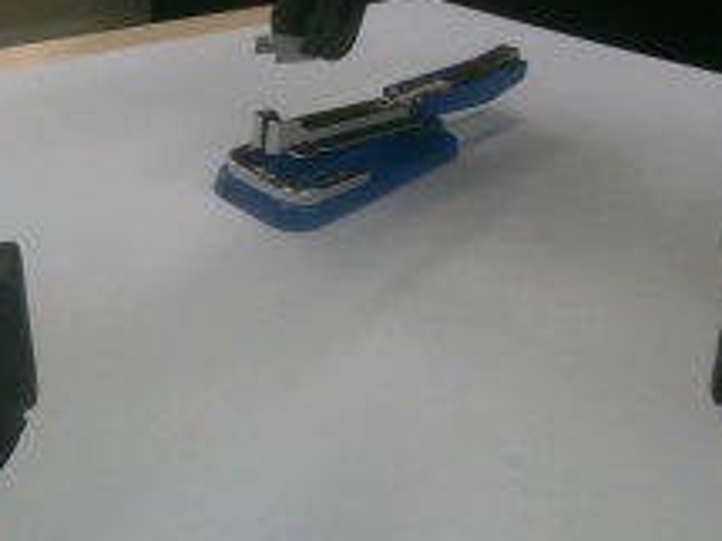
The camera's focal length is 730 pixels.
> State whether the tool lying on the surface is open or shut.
Open
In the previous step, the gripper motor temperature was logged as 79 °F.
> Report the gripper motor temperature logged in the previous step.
79 °F
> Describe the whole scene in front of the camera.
A blue stapler with metal parts lies opened out on a plain white surface. Dark parts, probably belonging to the gripper, show at the top, left and right edges of the view. The background beyond the surface is mostly dark, with a light tan strip at the upper left.
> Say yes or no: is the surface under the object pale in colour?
Yes, it is pale.
> What's the camera depth reading for the stapler at pixel (x=344, y=149)? Tell me briefly.
I'd estimate 329 mm.
